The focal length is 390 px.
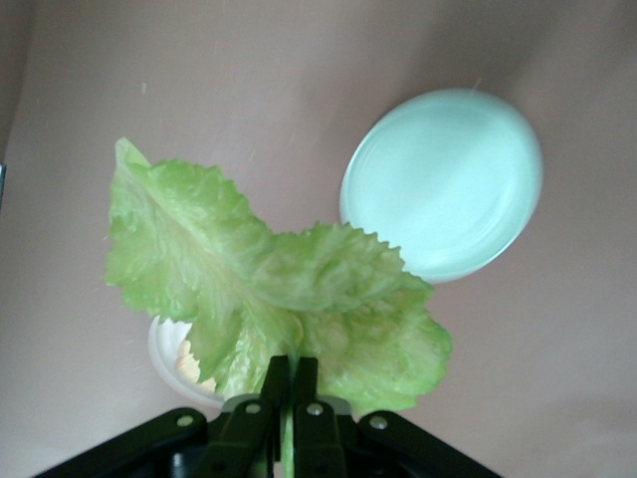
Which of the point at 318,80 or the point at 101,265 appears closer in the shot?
the point at 318,80

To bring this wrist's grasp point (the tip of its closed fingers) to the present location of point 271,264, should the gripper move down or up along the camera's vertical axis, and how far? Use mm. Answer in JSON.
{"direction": "up", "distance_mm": 51}

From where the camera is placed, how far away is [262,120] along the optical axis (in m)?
0.401

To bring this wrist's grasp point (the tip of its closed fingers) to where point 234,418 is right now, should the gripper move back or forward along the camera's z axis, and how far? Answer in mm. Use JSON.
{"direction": "back", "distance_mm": 51}

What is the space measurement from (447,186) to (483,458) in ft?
1.527

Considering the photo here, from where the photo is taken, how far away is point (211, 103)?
39.6cm

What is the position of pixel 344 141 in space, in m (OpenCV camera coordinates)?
(0.025, -0.104, 0.405)

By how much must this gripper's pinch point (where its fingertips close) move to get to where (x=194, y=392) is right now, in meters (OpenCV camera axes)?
(-0.174, 0.162, 0.395)

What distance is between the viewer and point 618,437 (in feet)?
1.868

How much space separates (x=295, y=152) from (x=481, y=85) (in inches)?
7.77

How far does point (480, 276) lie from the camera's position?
1.530 feet

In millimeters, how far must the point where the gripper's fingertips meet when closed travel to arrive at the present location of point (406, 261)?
309

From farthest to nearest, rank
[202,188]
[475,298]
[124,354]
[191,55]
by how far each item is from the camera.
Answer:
[124,354] → [475,298] → [191,55] → [202,188]

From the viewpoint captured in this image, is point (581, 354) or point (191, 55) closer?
point (191, 55)

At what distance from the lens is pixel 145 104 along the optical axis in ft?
1.311

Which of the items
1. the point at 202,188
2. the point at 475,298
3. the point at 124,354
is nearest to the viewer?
the point at 202,188

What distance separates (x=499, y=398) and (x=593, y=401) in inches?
5.18

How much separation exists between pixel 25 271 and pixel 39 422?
11.71 inches

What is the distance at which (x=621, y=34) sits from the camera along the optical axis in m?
0.350

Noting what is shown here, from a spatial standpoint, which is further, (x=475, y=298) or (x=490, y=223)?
(x=475, y=298)

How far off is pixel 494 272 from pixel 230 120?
0.350 meters

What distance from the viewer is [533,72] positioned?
1.203 feet

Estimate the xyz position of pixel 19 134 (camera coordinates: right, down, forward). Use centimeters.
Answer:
(-33.3, -11.7, 42.1)

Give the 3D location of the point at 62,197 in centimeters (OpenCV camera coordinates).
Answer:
(-30.6, -5.1, 45.1)

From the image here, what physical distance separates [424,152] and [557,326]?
29.7 centimetres

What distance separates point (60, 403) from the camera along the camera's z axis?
605mm

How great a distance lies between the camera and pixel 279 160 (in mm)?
418
